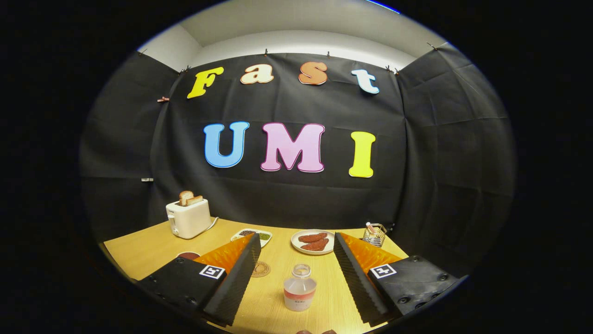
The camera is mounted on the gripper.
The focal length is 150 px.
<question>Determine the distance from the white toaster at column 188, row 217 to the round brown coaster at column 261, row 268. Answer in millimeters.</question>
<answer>385 millimeters.</answer>
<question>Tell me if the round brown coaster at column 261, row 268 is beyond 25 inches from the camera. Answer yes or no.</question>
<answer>No.</answer>
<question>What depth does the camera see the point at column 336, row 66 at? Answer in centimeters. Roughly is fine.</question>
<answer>83 centimeters.</answer>
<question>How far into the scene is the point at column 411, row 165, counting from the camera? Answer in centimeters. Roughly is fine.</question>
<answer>79 centimeters.</answer>
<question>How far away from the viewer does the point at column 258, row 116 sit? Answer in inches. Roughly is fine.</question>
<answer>32 inches.</answer>
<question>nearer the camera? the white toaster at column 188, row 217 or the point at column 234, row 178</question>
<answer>The white toaster at column 188, row 217.</answer>
